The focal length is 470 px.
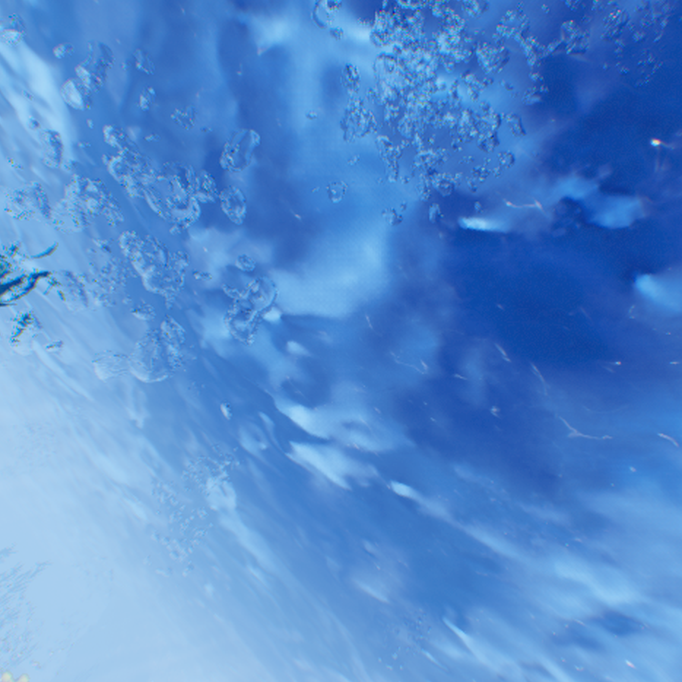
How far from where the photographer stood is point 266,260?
35.7ft

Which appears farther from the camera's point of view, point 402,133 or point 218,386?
point 218,386

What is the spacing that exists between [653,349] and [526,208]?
8.98 ft

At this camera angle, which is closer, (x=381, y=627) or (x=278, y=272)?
(x=278, y=272)

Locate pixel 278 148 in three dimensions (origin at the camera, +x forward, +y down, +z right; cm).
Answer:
(925, -363, -116)

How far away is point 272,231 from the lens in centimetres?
1033

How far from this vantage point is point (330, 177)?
8760 millimetres

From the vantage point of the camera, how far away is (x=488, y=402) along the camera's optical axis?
866 cm

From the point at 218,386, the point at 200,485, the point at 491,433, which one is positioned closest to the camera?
the point at 491,433

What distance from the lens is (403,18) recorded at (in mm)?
6815

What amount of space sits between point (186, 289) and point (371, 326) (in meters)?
6.37

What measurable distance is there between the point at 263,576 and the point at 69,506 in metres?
29.3

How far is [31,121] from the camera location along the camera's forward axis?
14685 millimetres

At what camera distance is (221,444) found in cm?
1675

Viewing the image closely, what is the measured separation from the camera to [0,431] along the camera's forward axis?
44.2 meters

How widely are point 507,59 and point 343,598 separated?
1653cm

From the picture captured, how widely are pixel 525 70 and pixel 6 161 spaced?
17.6m

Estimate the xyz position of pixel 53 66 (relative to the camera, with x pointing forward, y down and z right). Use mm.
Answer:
(12705, -6831, -7170)

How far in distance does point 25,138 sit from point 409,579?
1763cm

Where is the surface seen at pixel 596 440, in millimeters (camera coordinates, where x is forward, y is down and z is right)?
(7586, 1696, 4348)

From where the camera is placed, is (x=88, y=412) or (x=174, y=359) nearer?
(x=174, y=359)

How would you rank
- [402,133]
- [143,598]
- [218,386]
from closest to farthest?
[402,133]
[218,386]
[143,598]

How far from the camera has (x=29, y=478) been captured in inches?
1855
